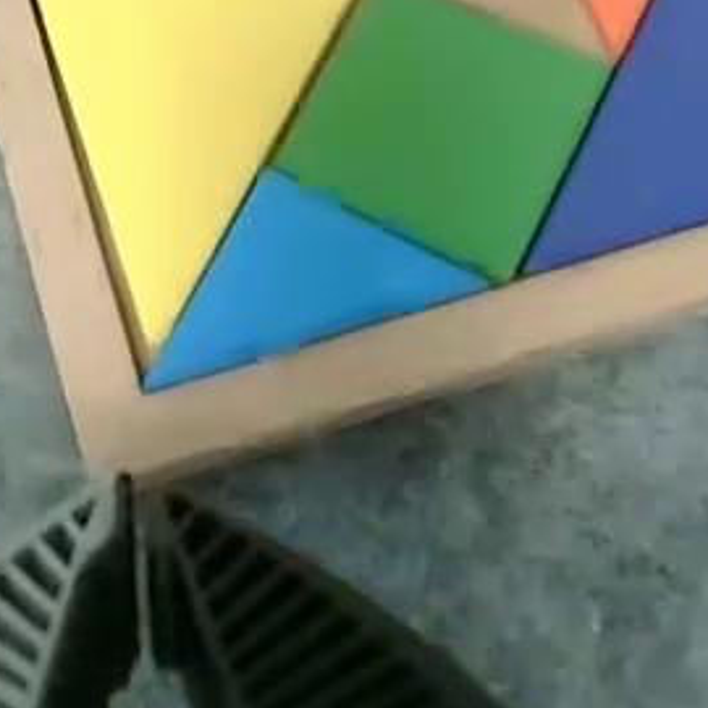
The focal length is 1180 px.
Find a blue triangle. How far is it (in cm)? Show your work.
Location: (300, 274)
Opposite edges: (264, 171), (317, 339)
Apparent size = √((317 − 264)² + (339 − 171)²) = 176 px
Real size ≈ 2.5 cm
Distance from the camera = focal length × real size ÷ apparent size = 1180 × 2.5 ÷ 176 = 16.8 cm
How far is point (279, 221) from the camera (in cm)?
16.2
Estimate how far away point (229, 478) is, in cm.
15.7
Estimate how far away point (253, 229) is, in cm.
16.1
